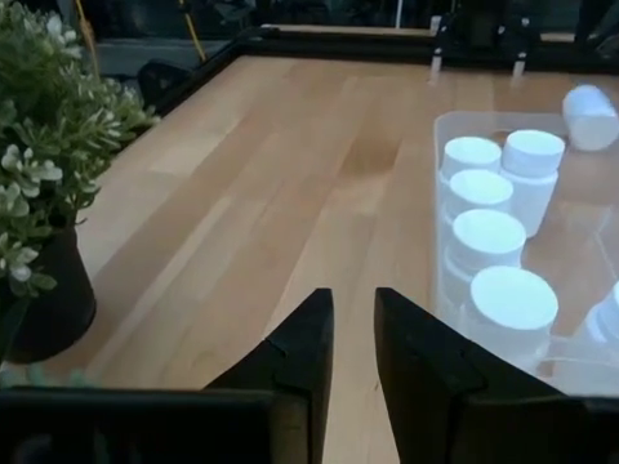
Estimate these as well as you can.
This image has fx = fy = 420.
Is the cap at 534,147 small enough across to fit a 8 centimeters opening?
yes
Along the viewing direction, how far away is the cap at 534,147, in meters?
0.273
